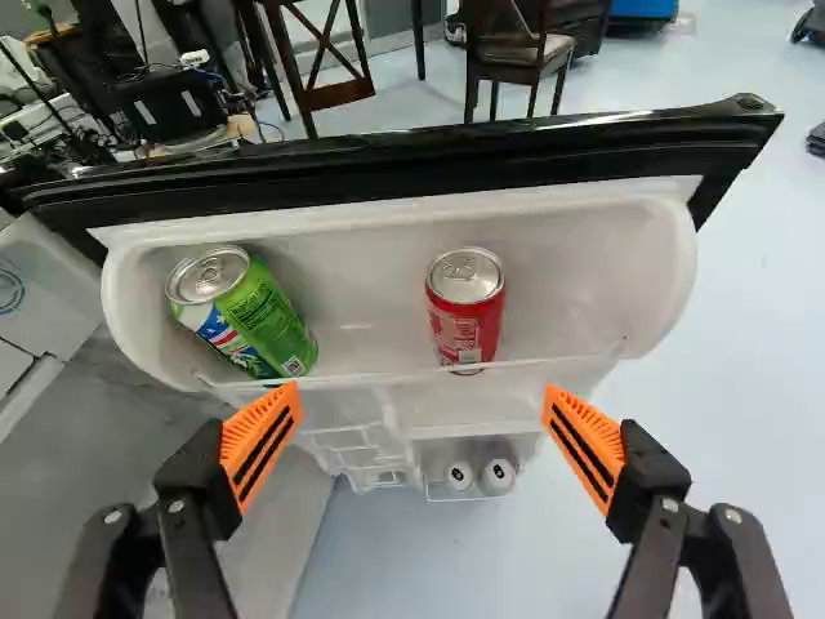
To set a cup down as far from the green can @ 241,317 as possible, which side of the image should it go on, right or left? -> Right
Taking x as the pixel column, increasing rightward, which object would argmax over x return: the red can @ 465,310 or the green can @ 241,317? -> The red can
